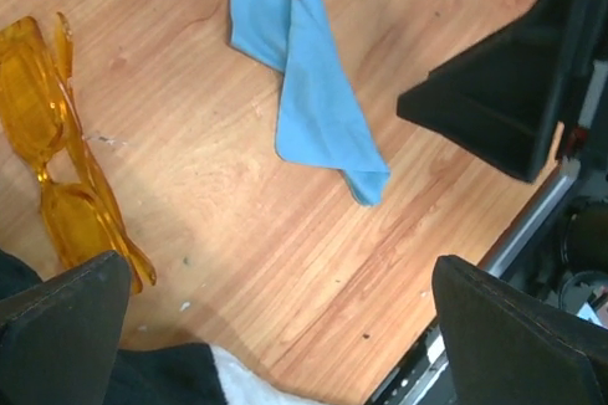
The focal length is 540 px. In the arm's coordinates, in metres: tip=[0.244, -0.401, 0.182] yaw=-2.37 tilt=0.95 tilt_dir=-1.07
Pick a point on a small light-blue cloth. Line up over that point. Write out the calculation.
Small light-blue cloth: pixel (280, 21)
Spot straight below the gripper: (178, 233)
Gap right in the image ≈ 0.056 m
Gap up in the image ≈ 0.127 m
Image right, in the arm's axes = (cos(yaw), sin(yaw)) = (cos(-2.37), sin(-2.37)) = (-0.717, -0.697)
Image up, in the arm's axes = (-sin(yaw), cos(yaw)) = (0.697, -0.717)
Move = gap right × image right + gap up × image up = 0.056 × (-0.717, -0.697) + 0.127 × (0.697, -0.717) = (0.048, -0.130) m
Target = tip + move = (0.244, -0.401) + (0.048, -0.130) = (0.292, -0.531) m
Length of the move = √(0.048² + (-0.130)²) = 0.139 m
Lined up already (within 0.02 m)? 0.139 ≥ 0.02, so no
